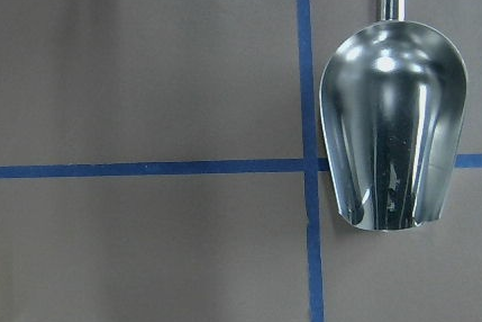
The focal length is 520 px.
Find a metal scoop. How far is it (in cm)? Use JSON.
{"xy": [392, 92], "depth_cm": 35.4}
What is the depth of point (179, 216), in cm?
40.5
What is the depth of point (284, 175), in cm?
39.8
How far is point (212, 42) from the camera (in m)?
0.42
